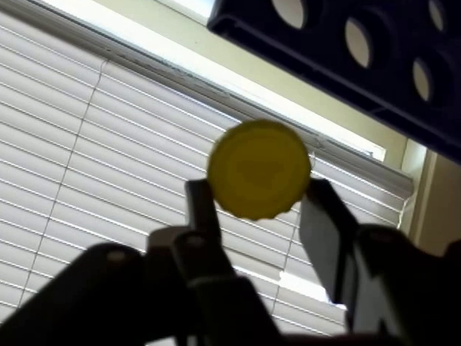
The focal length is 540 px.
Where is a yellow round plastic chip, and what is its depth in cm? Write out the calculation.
Position in the image: (259, 162)
Opposite edges: (207, 169), (309, 169)
Size in the image = 309 - 207 = 102 px
True size: about 3.0 cm
Depth = focal length * true size / size in the image = 540 * 3.0 / 102 = 15.9 cm
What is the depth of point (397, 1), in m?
0.216
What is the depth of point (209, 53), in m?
0.765
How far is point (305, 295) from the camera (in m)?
0.736
